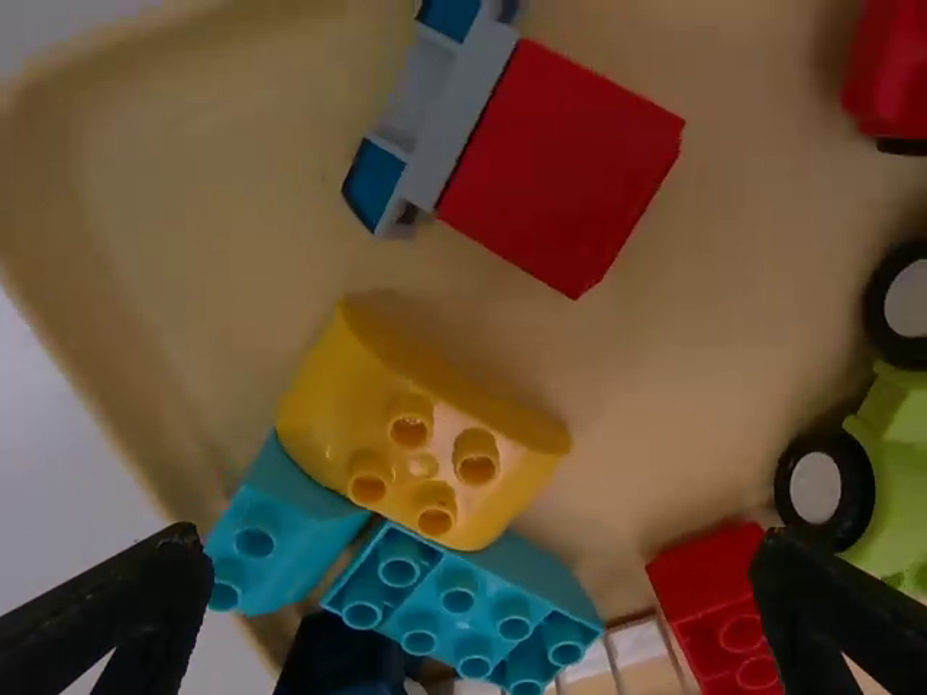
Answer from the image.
For the red block located at (562, 167) versus the curved yellow block located at (413, 443), the item nearer the tool tip is the curved yellow block.
